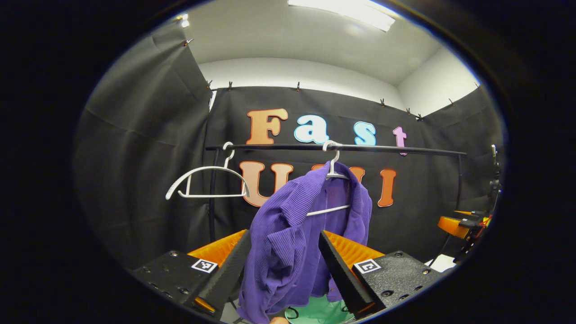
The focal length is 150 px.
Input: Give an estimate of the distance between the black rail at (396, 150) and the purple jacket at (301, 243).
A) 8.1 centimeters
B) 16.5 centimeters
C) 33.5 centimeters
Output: C)
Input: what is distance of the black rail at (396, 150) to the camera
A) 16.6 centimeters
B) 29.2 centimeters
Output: B)
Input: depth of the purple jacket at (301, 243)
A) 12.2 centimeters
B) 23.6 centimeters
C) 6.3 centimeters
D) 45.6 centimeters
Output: B)
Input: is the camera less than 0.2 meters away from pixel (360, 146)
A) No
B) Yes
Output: A)
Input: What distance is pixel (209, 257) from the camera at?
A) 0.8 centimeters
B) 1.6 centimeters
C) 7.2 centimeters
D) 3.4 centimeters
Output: C)
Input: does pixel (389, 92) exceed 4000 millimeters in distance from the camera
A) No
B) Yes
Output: A)
